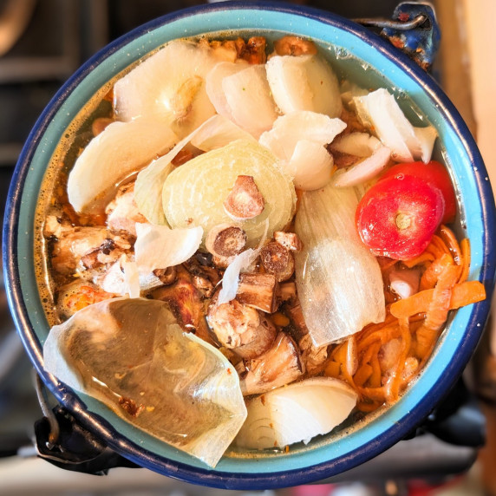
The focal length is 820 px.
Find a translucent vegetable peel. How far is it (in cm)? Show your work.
Pixel: (149, 373)
Edges: (64, 323), (239, 427)
Size in the image = √((239 − 64)² + (427 − 323)²) = 204 px
True size ≈ 10.4 cm
Distance from the camera = focal length × true size ÷ size in the image = 820 × 10.4 ÷ 204 = 41.8 cm
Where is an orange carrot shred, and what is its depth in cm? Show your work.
Pixel: (427, 296)
Edges: (390, 310), (485, 290)
Size in the image = √((485 − 390)² + (310 − 290)²) = 97 px
True size ≈ 4.8 cm
Distance from the camera = focal length × true size ÷ size in the image = 820 × 4.8 ÷ 97 = 40.6 cm
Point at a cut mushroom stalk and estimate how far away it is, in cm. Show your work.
Pixel: (241, 328)
Edges: (208, 310), (270, 345)
Size in the image = √((270 − 208)² + (345 − 310)²) = 71 px
True size ≈ 3.6 cm
Distance from the camera = focal length × true size ÷ size in the image = 820 × 3.6 ÷ 71 = 41.6 cm
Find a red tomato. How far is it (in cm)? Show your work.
Pixel: (400, 216)
Edges: (364, 243), (437, 188)
Size in the image = √((437 − 364)² + (243 − 188)²) = 91 px
True size ≈ 4.5 cm
Distance from the camera = focal length × true size ÷ size in the image = 820 × 4.5 ÷ 91 = 40.5 cm
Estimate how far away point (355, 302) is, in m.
0.418
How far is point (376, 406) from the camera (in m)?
0.426
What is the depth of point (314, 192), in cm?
43.5
